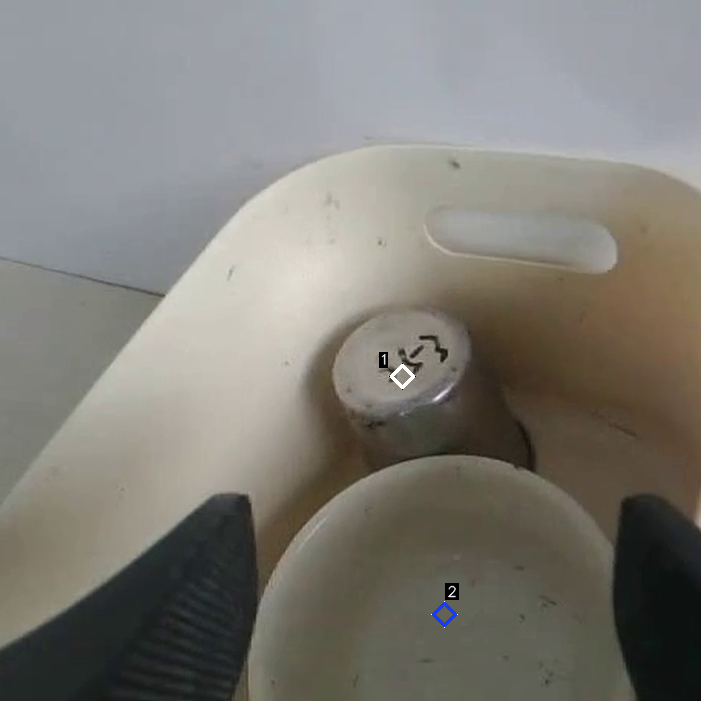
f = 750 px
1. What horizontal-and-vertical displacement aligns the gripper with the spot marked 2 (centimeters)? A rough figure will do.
right 0 and down 13
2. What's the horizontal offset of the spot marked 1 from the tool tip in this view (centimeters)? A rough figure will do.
left 1
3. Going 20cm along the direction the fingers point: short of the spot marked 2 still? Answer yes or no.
No.
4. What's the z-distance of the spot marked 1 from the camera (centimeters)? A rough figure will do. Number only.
28
